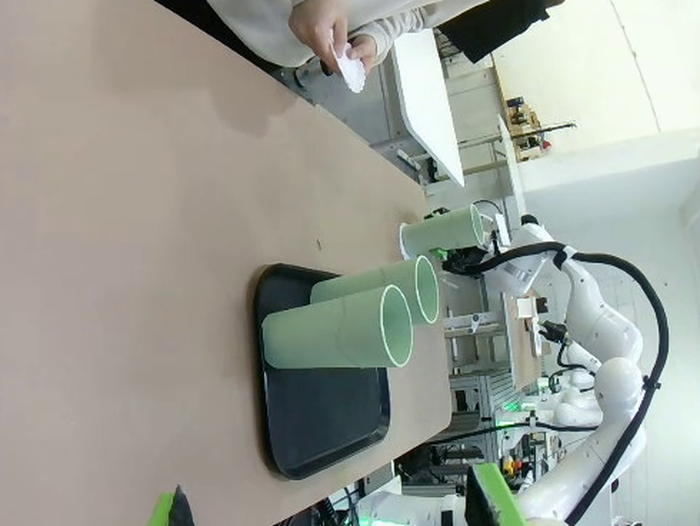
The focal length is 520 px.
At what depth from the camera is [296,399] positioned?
62.5cm

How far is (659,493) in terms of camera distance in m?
4.431

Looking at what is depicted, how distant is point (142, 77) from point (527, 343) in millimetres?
2745

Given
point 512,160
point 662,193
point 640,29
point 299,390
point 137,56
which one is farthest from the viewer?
point 640,29

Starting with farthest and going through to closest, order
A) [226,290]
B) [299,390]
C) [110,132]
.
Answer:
[299,390] → [226,290] → [110,132]

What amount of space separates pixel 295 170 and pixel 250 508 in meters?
0.447

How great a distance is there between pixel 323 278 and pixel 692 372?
521.8 cm

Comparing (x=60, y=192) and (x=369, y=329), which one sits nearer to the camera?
(x=60, y=192)

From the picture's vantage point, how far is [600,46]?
4.600 meters

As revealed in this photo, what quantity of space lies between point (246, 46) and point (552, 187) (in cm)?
367.0

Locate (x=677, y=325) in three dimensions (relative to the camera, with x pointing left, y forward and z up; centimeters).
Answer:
(-336.3, 454.3, -58.7)

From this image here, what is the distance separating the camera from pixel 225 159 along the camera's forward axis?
1.901 ft

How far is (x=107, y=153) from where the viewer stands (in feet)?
1.388

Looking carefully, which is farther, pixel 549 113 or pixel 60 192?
pixel 549 113

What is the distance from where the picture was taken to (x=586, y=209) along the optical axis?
174.21 inches

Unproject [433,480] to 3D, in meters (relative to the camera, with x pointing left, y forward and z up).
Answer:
(-0.552, 3.130, -1.409)

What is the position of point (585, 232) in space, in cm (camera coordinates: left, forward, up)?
(-250.0, 512.9, 35.0)

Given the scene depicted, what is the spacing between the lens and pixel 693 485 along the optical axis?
4.237 m

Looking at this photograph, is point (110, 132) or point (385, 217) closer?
point (110, 132)

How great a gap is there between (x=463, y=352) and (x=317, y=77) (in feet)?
8.459

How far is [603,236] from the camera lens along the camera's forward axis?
197.23 inches

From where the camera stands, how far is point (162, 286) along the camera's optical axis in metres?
0.464

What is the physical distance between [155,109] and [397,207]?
66.7cm
